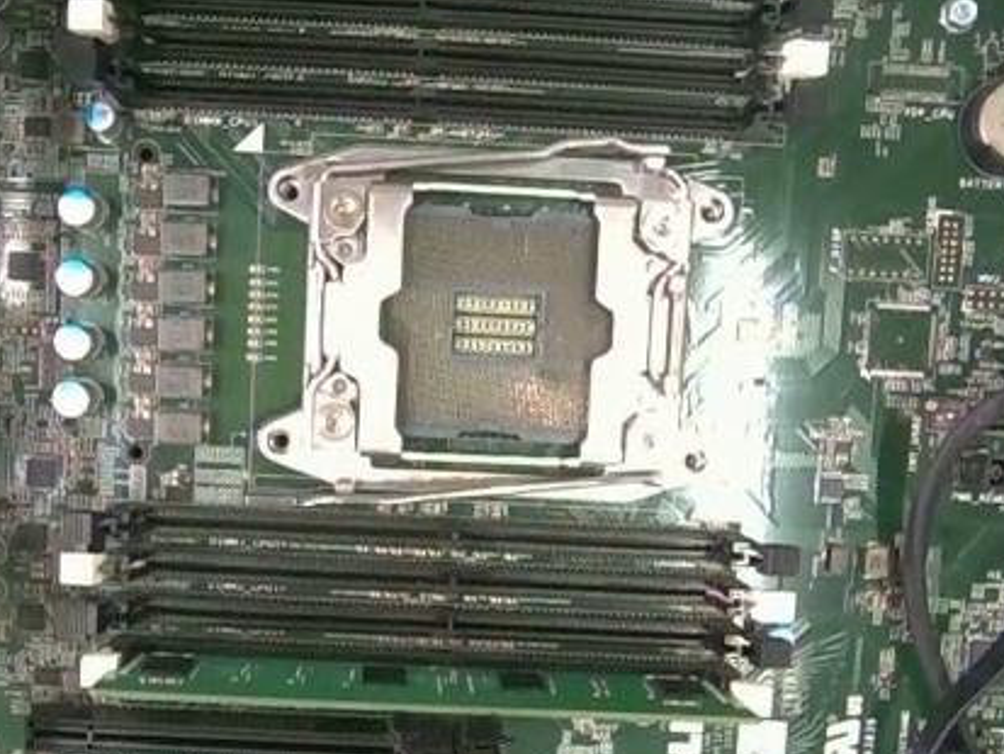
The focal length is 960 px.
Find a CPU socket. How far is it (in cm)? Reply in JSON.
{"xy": [497, 305], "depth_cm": 21.2}
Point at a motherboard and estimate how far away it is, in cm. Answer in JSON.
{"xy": [399, 310], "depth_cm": 21.2}
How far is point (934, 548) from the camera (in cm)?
22.0
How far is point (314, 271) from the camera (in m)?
0.21
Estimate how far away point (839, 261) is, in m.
0.21
